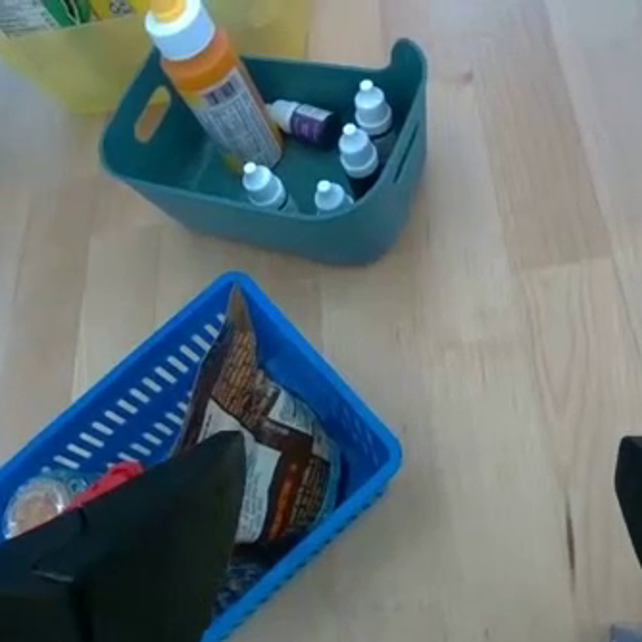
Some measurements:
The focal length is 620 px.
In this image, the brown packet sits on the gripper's left.
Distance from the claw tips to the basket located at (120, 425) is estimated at 20.4 cm.
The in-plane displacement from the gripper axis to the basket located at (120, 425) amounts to 12.1 cm to the left and 6.8 cm down.
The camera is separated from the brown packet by 21.0 cm.
